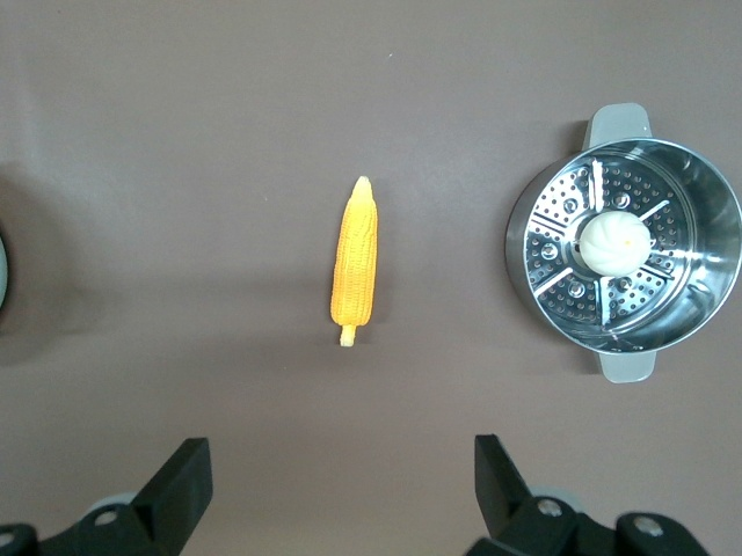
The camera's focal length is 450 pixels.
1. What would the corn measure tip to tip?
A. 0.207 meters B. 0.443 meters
A
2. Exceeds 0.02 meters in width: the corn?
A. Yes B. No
A
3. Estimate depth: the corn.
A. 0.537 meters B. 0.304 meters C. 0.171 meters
A
